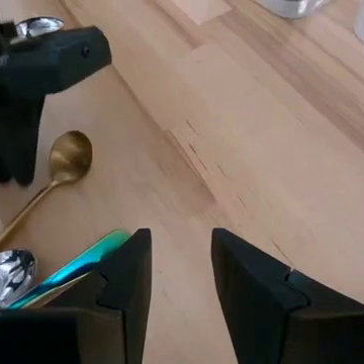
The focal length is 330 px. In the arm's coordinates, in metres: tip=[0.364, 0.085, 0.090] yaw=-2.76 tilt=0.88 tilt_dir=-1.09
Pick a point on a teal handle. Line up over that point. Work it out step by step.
Teal handle: at (82, 261)
Where the gripper would land: (194, 298)
Error right in the picture ≈ -0.069 m
Error up in the picture ≈ 0.022 m
Picture right, in the arm's axes = (cos(yaw), sin(yaw)) = (cos(-2.76), sin(-2.76)) = (-0.928, -0.372)
Picture up, in the arm's axes = (-sin(yaw), cos(yaw)) = (0.372, -0.928)
Move = error right × picture right + error up × picture up = -0.069 × (-0.928, -0.372) + 0.022 × (0.372, -0.928) = (0.072, 0.005) m
New position = tip + move = (0.364, 0.085) + (0.072, 0.005) = (0.436, 0.090) m
Distance to move = √(0.072² + 0.005²) = 0.072 m
Lined up to begin with (within 0.02 m)? 0.072 ≥ 0.02, so no
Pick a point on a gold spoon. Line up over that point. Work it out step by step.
Gold spoon: at (69, 158)
Where the gripper would land: (194, 298)
Error right in the picture ≈ -0.086 m
Error up in the picture ≈ 0.098 m
Picture right, in the arm's axes = (cos(yaw), sin(yaw)) = (cos(-2.76), sin(-2.76)) = (-0.928, -0.372)
Picture up, in the arm's axes = (-sin(yaw), cos(yaw)) = (0.372, -0.928)
Move = error right × picture right + error up × picture up = -0.086 × (-0.928, -0.372) + 0.098 × (0.372, -0.928) = (0.116, -0.059) m
New position = tip + move = (0.364, 0.085) + (0.116, -0.059) = (0.480, 0.026) m
Distance to move = √(0.116² + (-0.059)²) = 0.130 m
Lined up to begin with (within 0.02 m)? 0.130 ≥ 0.02, so no
